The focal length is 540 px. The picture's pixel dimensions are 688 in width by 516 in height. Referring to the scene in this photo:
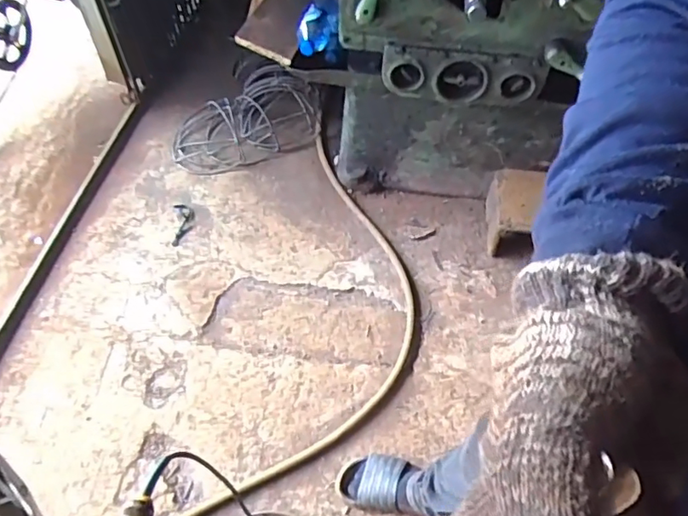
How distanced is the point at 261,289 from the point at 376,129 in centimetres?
52.6

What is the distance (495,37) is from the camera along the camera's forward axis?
43.38 inches

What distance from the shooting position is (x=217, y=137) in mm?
1622

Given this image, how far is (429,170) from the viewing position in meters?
1.53

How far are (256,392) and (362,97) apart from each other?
780mm

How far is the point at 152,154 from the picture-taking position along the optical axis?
5.378 feet

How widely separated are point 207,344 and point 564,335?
1.20m

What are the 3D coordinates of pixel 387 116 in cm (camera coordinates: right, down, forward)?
(11.3, -37.3, 143.2)

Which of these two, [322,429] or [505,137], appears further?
[505,137]

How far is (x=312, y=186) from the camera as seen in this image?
1.60m

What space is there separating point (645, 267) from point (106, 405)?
1243 millimetres

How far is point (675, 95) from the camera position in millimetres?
259

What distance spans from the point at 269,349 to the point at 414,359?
13.63 inches

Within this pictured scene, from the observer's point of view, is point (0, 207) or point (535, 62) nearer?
point (535, 62)

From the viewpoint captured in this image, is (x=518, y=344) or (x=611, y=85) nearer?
(x=518, y=344)

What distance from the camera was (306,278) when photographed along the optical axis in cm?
140.9

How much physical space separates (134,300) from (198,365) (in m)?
0.26

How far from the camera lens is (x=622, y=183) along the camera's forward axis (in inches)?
9.41

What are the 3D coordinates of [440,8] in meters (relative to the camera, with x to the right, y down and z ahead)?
(0.188, -0.487, 1.061)

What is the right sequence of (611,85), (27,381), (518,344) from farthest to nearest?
(27,381)
(611,85)
(518,344)

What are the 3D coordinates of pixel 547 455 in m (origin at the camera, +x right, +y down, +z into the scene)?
(0.062, 0.060, 0.166)

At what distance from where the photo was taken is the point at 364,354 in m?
1.30

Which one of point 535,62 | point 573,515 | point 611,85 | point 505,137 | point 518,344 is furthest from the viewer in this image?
point 505,137
